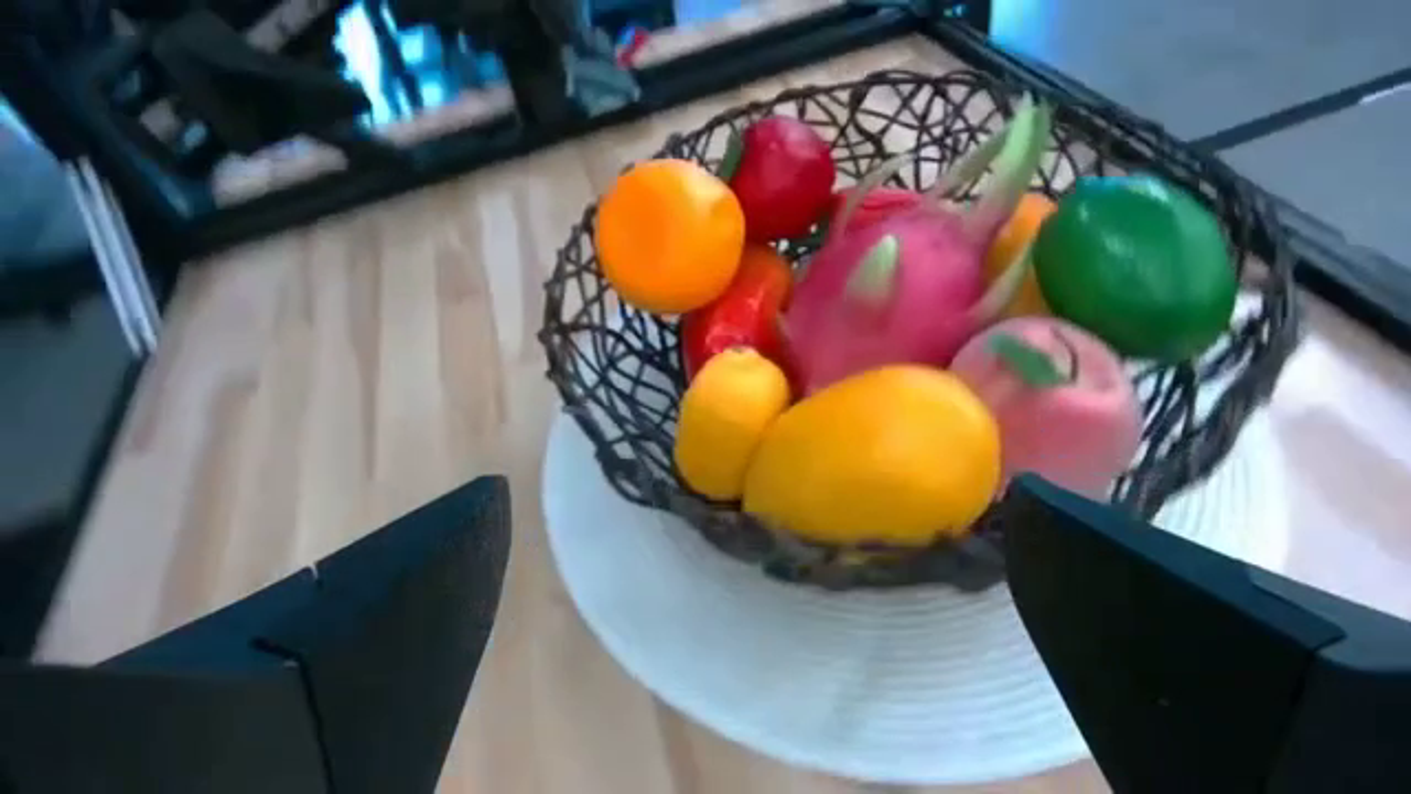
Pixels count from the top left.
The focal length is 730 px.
Prompt: To slide the red fruit near 781,173 away from the green fruit near 1134,267, which way should I push it, right or left, from the camera's view?
Response: Left.

Prompt: If you read the image row by row starting at the bottom edge, which of the yellow mango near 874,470 or the red fruit near 781,173 comes up first?
Response: The yellow mango.

Prompt: After turning the image a quarter turn clockwise, would the yellow mango sit above or below the green fruit near 1134,267?
Response: Above.

